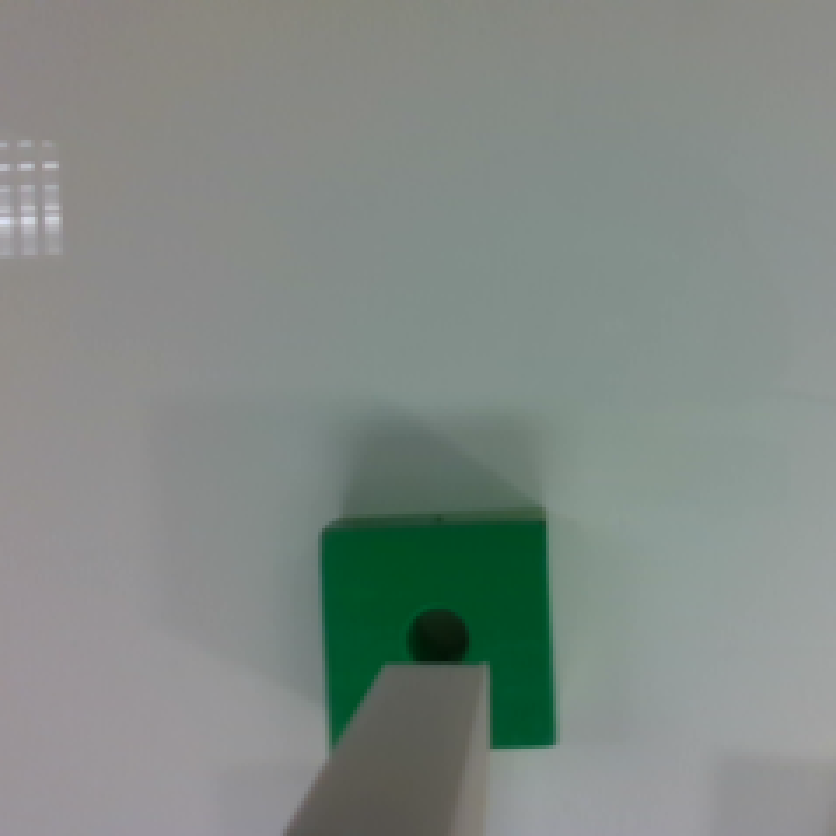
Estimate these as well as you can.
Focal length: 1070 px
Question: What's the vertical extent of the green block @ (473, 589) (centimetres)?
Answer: 2.9 cm

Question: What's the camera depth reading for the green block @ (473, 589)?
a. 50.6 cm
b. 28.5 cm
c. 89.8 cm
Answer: b

